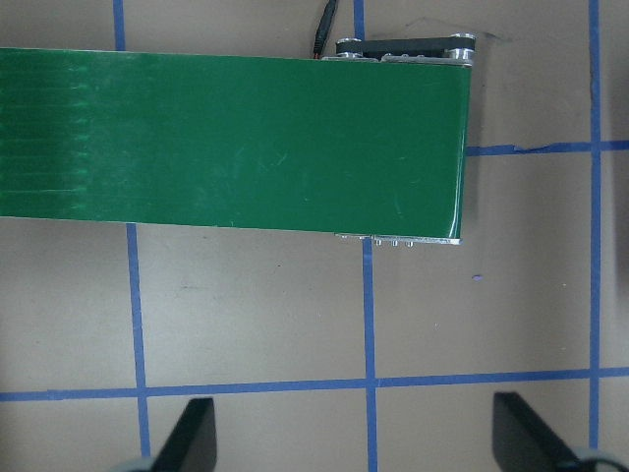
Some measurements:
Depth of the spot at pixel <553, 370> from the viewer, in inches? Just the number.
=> 19.6
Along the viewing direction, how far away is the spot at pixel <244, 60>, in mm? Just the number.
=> 398
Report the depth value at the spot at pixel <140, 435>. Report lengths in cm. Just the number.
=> 50.1
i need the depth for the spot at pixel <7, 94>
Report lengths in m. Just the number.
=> 0.399
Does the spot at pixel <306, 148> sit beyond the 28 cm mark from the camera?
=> Yes
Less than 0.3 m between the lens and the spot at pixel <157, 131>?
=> No
